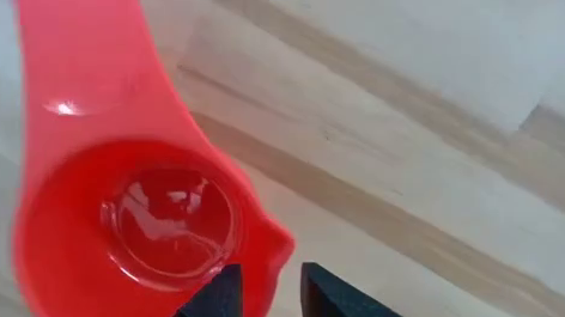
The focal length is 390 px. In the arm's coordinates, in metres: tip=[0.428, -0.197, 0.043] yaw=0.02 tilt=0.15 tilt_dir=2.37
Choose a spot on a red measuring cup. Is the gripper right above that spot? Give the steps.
Red measuring cup: pixel (139, 215)
Going straight down, the gripper lands at: (276, 245)
Gap right in the image ≈ -0.051 m
Gap up in the image ≈ 0.007 m
Image right, in the arm's axes = (cos(yaw), sin(yaw)) = (cos(0.02), sin(0.02)) = (1.000, 0.020)
Image up, in the arm's axes = (-sin(yaw), cos(yaw)) = (-0.020, 1.000)
Move = gap right × image right + gap up × image up = -0.051 × (1.000, 0.020) + 0.007 × (-0.020, 1.000) = (-0.051, 0.006) m
Goal = tip + move = (0.428, -0.197) + (-0.051, 0.006) = (0.377, -0.191) m
Distance to move = √((-0.051)² + 0.006²) = 0.051 m
Lined up (within 0.02 m)? 0.051 ≥ 0.02, so no
